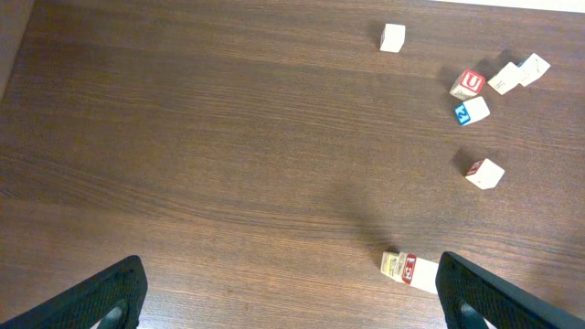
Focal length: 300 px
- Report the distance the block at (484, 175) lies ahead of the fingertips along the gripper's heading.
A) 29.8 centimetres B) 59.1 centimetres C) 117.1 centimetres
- A)
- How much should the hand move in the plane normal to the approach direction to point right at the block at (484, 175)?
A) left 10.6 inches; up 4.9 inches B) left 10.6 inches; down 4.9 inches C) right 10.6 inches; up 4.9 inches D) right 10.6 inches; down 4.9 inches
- D)
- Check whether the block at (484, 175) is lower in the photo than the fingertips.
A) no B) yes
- A)
